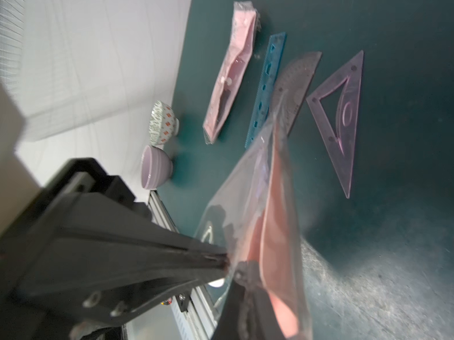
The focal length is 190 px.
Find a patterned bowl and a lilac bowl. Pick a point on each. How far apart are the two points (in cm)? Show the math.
Patterned bowl: pixel (164, 123), depth: about 49.8 cm
Lilac bowl: pixel (156, 172), depth: about 51.2 cm
Offset in the image plane: about 12.2 cm
Depth offset = 51.2 - 49.8 = 1.4 cm
Distance = sqrt(offset in the image plane^2 + depth offset^2) = sqrt(12.2^2 + 1.4^2) = 12.3 cm
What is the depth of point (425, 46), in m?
0.156
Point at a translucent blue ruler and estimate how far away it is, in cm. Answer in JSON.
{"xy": [272, 62], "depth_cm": 28.8}
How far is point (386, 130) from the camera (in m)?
0.170
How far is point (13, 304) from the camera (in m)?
0.071
